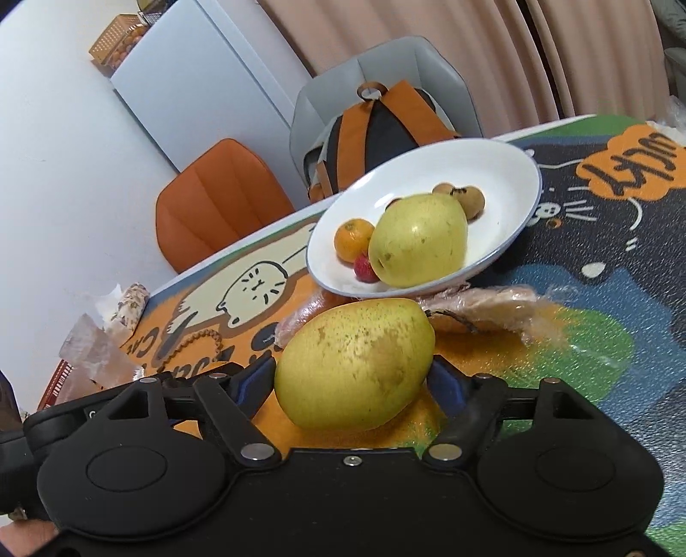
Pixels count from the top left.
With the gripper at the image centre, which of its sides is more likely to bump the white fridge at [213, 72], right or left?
Left
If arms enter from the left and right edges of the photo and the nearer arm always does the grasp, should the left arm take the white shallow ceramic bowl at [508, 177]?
No
